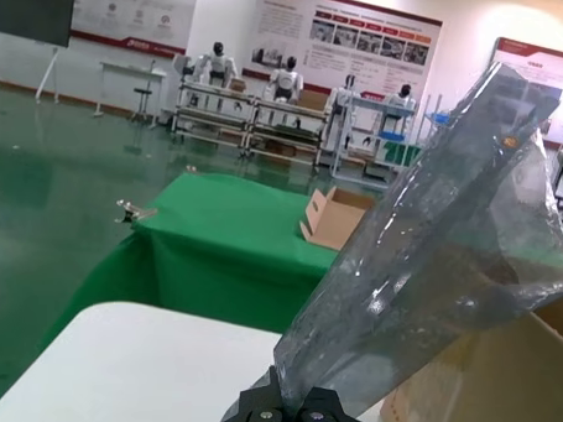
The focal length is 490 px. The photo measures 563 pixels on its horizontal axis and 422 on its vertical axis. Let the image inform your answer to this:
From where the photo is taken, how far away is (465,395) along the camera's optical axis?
29.6cm

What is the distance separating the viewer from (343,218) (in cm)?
111.7

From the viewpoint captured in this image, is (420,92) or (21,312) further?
(420,92)

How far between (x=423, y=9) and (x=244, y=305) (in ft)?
29.019

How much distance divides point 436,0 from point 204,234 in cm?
889.8

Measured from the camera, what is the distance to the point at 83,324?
1.491 ft

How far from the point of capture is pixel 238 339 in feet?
1.636

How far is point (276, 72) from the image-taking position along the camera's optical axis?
7.826 metres

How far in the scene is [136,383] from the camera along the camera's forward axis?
0.391m

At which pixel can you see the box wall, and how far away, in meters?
[543,394], 0.233 meters

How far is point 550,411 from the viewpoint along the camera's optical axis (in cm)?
22.6

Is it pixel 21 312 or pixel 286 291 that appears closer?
pixel 286 291

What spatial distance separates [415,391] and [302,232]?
2.011 ft

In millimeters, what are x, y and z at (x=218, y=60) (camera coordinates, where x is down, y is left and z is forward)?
(-2390, 1002, 7634)

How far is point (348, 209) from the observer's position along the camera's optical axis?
1.171 meters

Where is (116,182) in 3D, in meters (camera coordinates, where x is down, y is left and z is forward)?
(-0.236, 1.366, 3.987)

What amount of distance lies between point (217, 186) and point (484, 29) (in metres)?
8.734

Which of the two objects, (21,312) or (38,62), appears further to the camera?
(38,62)

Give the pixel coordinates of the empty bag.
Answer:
(438, 246)
